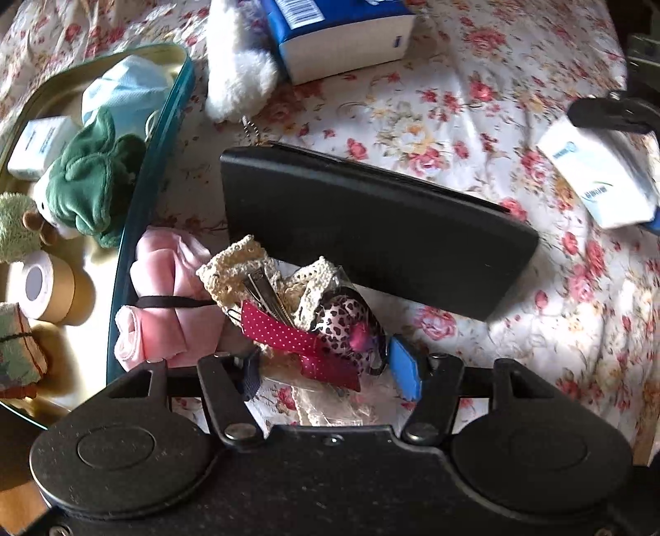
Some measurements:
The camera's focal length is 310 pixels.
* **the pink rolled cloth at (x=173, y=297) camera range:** 0.13 m
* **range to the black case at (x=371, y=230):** 0.15 m
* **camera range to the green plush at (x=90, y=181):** 0.12 m
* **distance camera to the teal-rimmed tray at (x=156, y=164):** 0.16 m
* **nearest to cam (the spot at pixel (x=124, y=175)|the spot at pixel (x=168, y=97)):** the spot at pixel (x=124, y=175)
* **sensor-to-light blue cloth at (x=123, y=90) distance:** 0.15 m
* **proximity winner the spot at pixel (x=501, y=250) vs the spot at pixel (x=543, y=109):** the spot at pixel (x=501, y=250)
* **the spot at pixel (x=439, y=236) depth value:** 0.14 m
